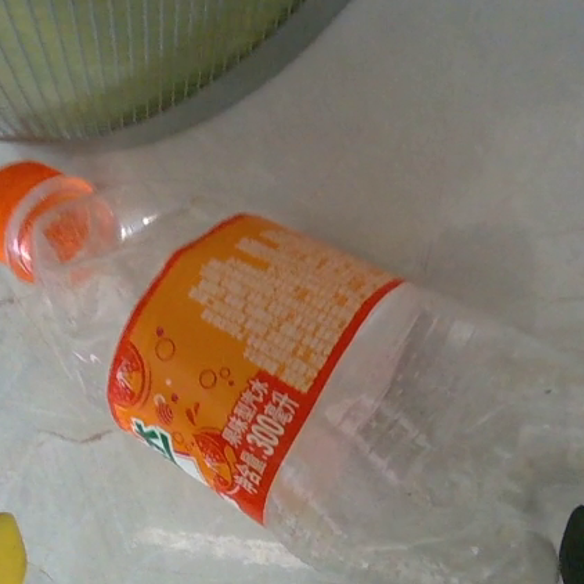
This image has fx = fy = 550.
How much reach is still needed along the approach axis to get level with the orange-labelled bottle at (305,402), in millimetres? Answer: 11mm.
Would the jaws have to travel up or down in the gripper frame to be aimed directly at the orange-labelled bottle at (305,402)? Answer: Up.
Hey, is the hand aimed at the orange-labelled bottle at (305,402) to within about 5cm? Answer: Yes.
